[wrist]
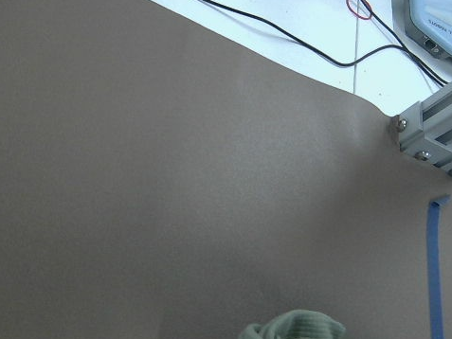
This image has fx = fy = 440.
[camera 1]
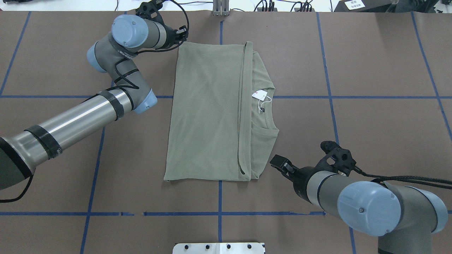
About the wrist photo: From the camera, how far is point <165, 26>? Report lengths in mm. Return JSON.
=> {"answer_mm": 278}
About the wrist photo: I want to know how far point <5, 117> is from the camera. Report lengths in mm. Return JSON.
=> {"answer_mm": 213}
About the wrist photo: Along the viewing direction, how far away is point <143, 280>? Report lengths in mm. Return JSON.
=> {"answer_mm": 207}
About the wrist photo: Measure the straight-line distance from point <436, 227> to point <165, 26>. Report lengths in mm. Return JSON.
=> {"answer_mm": 227}
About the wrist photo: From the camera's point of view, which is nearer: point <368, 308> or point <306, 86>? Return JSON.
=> {"answer": "point <368, 308>"}
